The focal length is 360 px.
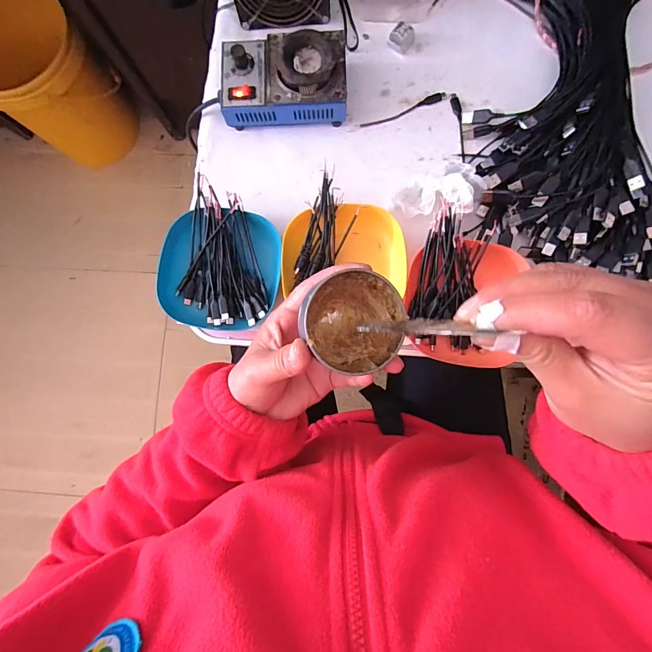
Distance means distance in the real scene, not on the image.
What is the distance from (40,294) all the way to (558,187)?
4.026ft

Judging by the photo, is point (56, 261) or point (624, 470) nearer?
point (624, 470)

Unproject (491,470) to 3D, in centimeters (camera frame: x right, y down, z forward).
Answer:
(13.1, 11.5, 28.7)

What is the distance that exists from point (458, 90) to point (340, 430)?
45.5 centimetres

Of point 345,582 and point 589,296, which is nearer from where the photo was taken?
point 589,296

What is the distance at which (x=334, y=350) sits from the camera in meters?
0.232

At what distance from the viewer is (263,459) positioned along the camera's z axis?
28.0 centimetres

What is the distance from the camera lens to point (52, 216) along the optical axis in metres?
1.026

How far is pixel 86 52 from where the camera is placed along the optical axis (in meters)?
0.804

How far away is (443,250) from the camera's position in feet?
1.312

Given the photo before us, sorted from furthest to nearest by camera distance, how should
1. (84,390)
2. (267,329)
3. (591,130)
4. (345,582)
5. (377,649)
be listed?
1. (84,390)
2. (591,130)
3. (267,329)
4. (345,582)
5. (377,649)

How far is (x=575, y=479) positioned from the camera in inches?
8.30

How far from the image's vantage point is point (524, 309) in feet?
0.494

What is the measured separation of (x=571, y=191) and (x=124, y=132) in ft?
3.544

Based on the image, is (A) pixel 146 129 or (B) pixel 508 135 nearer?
(B) pixel 508 135

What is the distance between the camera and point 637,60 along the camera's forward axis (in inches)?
17.92

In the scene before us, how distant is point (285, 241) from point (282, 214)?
0.175 ft

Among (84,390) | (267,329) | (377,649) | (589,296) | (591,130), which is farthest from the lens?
(84,390)

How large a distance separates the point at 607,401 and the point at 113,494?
0.343 metres

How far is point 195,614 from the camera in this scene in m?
0.182

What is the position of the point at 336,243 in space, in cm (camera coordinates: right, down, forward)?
(1.2, -9.5, 41.8)

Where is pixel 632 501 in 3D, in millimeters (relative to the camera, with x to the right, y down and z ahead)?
(158, 90, 185)

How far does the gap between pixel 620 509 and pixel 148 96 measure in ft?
3.649
